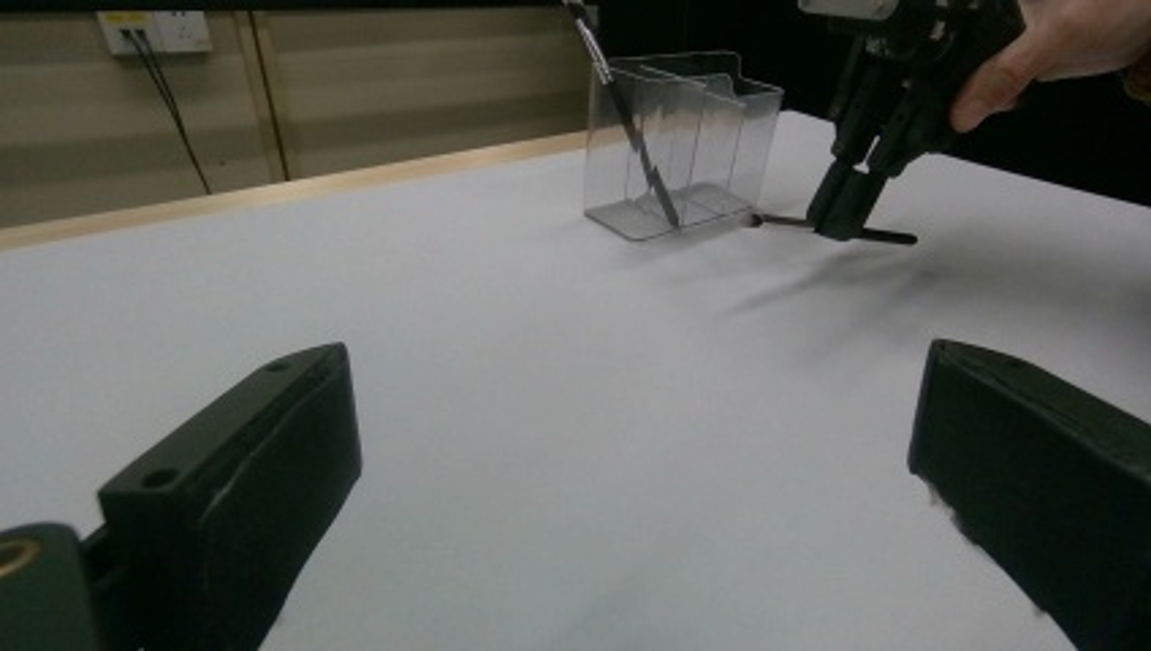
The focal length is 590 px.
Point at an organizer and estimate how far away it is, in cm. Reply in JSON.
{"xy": [704, 112], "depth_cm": 35.6}
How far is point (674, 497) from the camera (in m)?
0.211
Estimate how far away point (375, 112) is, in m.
1.465
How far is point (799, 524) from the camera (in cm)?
20.5
